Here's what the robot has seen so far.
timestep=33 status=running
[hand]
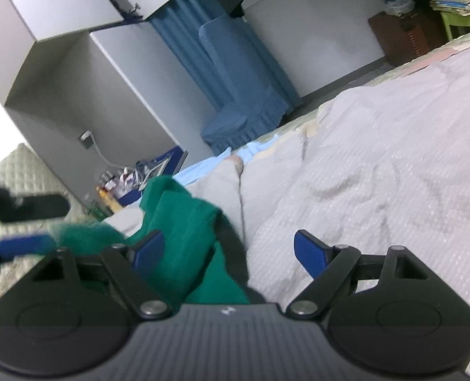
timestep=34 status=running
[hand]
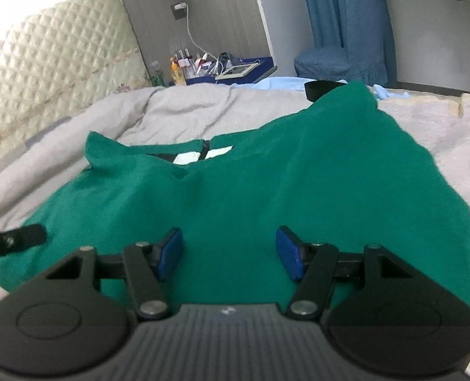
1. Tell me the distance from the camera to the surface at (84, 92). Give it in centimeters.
80.1
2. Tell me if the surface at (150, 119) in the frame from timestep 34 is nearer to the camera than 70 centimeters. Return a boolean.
true
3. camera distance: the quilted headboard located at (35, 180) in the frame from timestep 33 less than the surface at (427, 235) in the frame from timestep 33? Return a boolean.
false
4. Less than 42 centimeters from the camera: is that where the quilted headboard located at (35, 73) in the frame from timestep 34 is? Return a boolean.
false
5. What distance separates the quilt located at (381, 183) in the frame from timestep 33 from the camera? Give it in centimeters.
22.3
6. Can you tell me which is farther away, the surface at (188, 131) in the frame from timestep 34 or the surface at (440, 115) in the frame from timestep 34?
surface at (188, 131) in the frame from timestep 34
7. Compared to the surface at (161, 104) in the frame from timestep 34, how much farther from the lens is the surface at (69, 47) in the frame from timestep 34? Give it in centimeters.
9.8
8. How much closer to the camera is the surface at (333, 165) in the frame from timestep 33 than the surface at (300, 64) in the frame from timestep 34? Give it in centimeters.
110.4
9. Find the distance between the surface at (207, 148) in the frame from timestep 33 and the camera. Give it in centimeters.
165.8
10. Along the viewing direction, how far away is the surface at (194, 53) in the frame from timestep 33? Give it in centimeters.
182.3
